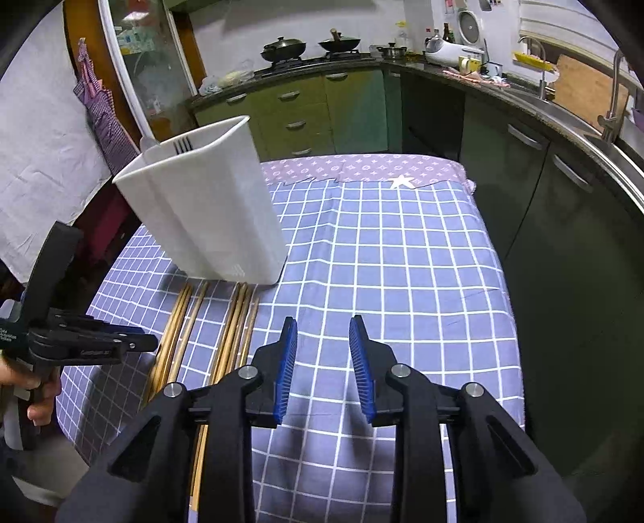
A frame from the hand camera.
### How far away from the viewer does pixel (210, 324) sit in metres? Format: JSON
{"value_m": 0.236}

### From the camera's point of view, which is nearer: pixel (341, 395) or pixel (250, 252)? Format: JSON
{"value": "pixel (341, 395)"}

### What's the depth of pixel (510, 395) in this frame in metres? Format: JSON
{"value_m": 0.138}

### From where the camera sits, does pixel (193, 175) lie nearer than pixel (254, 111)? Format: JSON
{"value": true}

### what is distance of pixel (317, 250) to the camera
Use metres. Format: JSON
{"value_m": 0.274}

